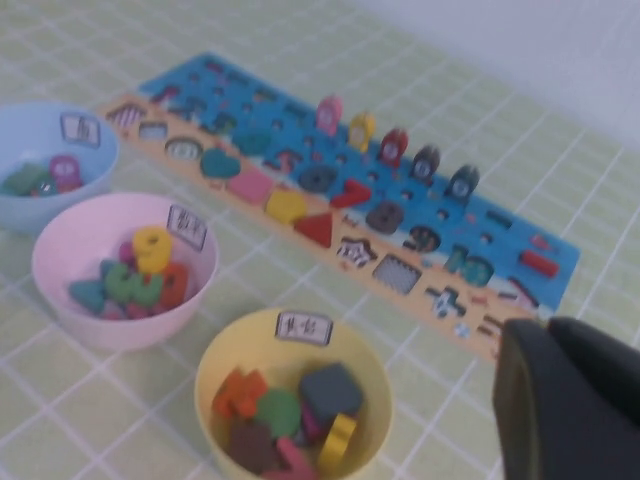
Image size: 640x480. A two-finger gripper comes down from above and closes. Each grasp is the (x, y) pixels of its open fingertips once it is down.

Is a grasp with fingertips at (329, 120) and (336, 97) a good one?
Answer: No

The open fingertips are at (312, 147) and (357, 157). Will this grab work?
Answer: No

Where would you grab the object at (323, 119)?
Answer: [[306, 117], [348, 127]]

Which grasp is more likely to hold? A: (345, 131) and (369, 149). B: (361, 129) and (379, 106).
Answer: A

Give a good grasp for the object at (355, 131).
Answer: [[346, 131], [372, 148]]

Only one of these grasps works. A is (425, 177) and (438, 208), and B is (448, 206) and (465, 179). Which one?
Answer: B

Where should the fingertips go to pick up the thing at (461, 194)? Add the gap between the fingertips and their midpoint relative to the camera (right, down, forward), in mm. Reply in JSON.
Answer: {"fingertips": [[435, 184], [481, 203]], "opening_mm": 48, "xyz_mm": [146, -53, 606]}

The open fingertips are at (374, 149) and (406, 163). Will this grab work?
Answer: Yes

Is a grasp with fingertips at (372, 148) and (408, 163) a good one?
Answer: Yes

